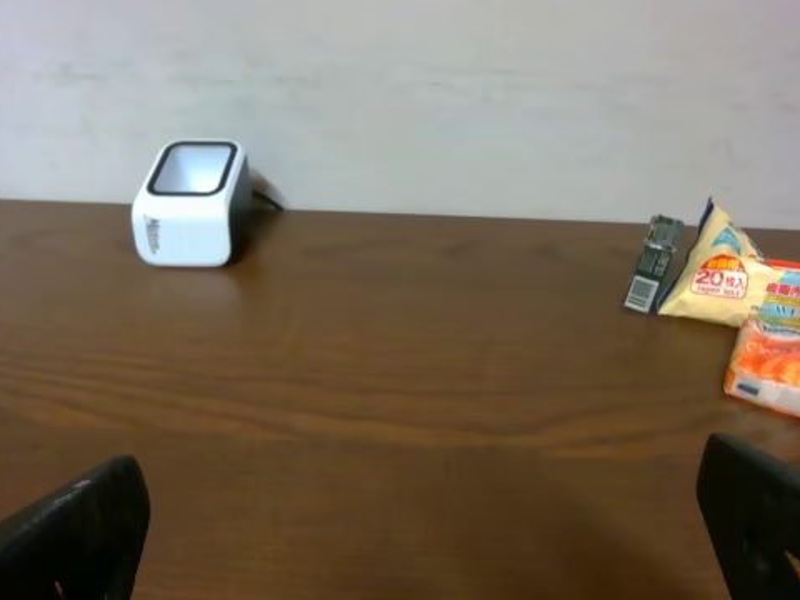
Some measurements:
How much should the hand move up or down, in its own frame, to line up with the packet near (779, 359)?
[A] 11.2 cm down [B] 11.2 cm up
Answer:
[A] 11.2 cm down
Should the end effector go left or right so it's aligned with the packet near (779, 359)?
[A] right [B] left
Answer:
[A] right
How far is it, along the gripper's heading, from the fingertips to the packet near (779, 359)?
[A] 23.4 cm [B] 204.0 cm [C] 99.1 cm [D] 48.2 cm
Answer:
[A] 23.4 cm
